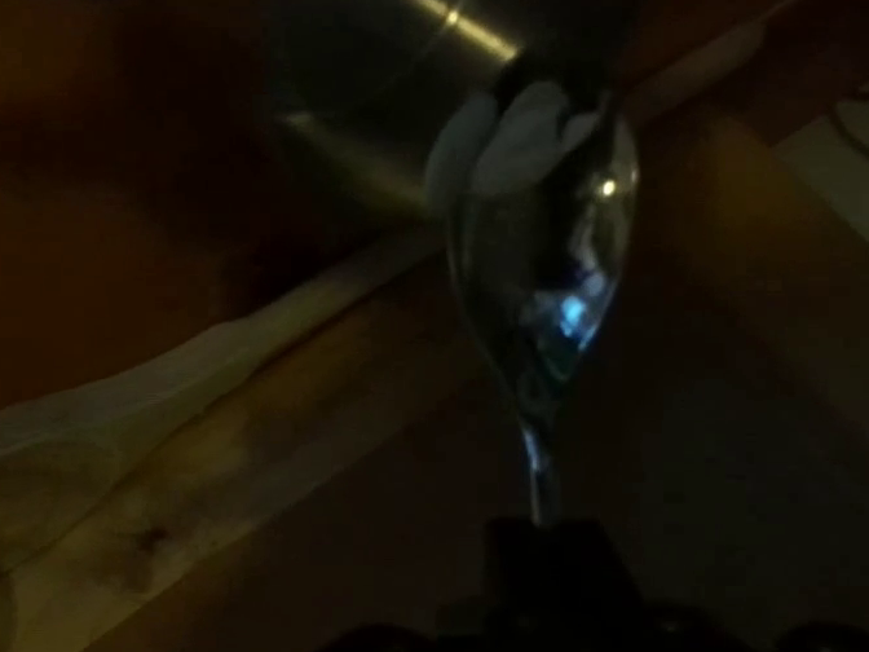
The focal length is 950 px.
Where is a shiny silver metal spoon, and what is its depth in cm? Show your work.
Pixel: (537, 239)
Edge pixels: (454, 287), (600, 324)
Apparent size = sqrt((600 - 454)^2 + (324 - 287)^2) = 151 px
Physical size: about 2.6 cm
Depth = focal length * physical size / apparent size = 950 * 2.6 / 151 = 16.4 cm
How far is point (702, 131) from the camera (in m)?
0.300
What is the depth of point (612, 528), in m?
0.261
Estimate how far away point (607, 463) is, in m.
0.267
